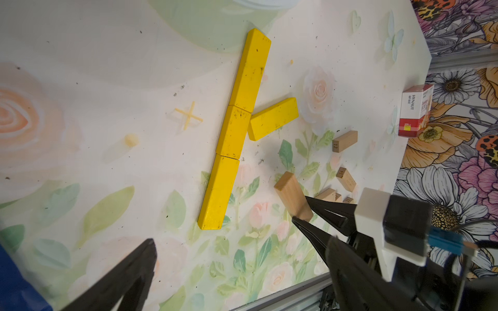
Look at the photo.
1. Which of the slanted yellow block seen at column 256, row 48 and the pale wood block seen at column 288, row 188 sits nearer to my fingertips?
the pale wood block
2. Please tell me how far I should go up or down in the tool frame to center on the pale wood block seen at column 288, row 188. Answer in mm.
57 mm down
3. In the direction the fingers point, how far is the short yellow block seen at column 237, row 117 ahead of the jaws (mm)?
approximately 149 mm
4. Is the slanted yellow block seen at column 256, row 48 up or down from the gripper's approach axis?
up
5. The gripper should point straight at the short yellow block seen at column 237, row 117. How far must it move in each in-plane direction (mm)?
7 mm to the left; 25 mm up
